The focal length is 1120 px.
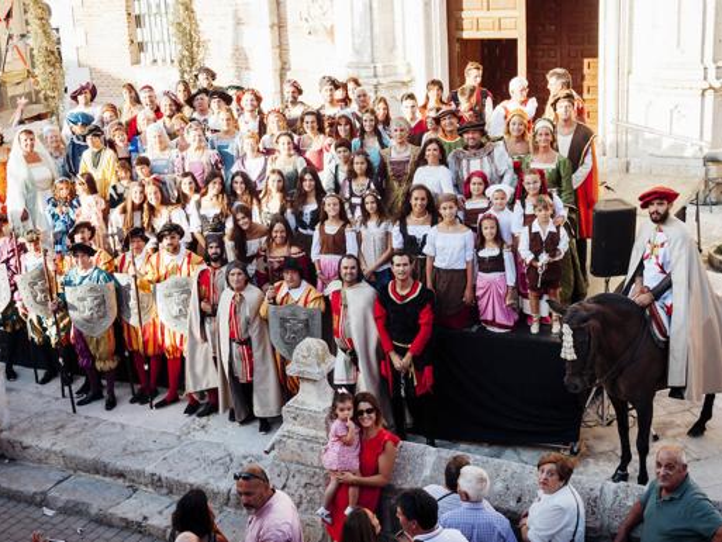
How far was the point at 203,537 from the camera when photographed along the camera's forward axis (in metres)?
6.53

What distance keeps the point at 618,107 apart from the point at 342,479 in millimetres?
9140

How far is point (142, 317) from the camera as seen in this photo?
34.5 feet

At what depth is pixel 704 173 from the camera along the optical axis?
14.6m

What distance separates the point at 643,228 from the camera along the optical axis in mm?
8738

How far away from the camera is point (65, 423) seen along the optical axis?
34.2 feet

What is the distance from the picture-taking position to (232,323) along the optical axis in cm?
969

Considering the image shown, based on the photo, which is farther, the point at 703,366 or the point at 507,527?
the point at 703,366

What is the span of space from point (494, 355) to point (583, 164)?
9.23 feet

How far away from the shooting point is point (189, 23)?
1970cm

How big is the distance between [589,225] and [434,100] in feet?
8.94

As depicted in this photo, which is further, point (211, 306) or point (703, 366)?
point (211, 306)

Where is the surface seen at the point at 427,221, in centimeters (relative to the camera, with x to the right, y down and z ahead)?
(58, -43, 974)

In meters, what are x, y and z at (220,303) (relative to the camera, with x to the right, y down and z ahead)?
(-1.24, 0.29, 9.81)

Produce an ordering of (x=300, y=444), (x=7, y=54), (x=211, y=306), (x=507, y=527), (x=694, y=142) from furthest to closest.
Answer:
(x=7, y=54)
(x=694, y=142)
(x=211, y=306)
(x=300, y=444)
(x=507, y=527)

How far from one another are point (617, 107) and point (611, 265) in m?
5.39

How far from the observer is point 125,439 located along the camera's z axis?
9.92 metres

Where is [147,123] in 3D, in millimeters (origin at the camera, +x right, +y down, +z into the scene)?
(-2705, -1869, 14069)

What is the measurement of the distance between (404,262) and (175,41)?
1360 cm

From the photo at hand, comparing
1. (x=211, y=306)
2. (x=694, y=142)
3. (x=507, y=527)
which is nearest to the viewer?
(x=507, y=527)

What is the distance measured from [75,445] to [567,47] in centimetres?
1152

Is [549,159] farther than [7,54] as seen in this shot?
No

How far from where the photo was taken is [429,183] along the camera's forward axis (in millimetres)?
10556
